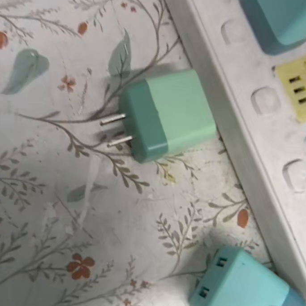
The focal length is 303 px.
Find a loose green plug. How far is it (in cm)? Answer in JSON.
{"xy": [163, 115], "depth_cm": 16.5}
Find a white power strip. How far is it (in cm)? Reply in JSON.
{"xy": [224, 81], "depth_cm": 17.3}
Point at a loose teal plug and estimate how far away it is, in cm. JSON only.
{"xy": [234, 305], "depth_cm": 15.2}
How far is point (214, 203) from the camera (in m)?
0.188
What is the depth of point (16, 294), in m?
0.163
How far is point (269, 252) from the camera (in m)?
0.187
